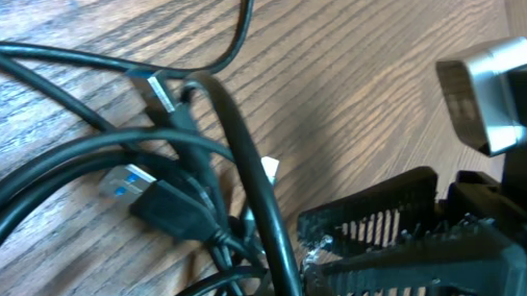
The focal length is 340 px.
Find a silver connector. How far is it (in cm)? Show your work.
Position in the image: (126, 181)
Edges: (111, 170), (139, 196)
Apparent span = sqrt((139 - 111)**2 + (196 - 170)**2) = 38 px
Actual span ~ 1.3 cm
Distance = focal length * actual span / apparent span = 340 * 1.3 / 38 = 11.6 cm
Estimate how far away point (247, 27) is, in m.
0.177
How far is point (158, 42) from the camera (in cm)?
14.3
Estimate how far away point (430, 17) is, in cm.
38.0
